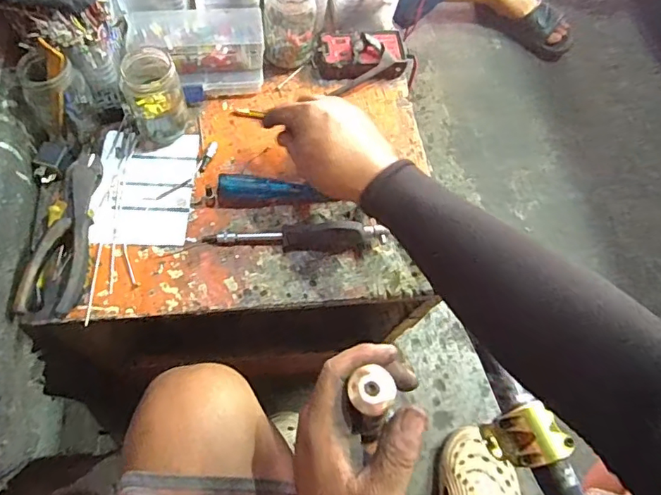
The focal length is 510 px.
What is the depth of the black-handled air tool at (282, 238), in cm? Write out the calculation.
Edges: (203, 238), (386, 236)
Actual size across the line of sight ≈ 19.3 cm
Size in the image = sqrt((386 - 203)^2 + (238 - 236)^2) = 183 px
Distance from the camera = focal length * actual size / size in the image = 510 * 19.3 / 183 = 53.8 cm
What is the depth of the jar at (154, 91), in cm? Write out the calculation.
Edges: (140, 48), (170, 144)
Actual size across the line of sight ≈ 11.2 cm
Size in the image = sqrt((170 - 140)^2 + (144 - 48)^2) = 101 px
Distance from the camera = focal length * actual size / size in the image = 510 * 11.2 / 101 = 56.6 cm
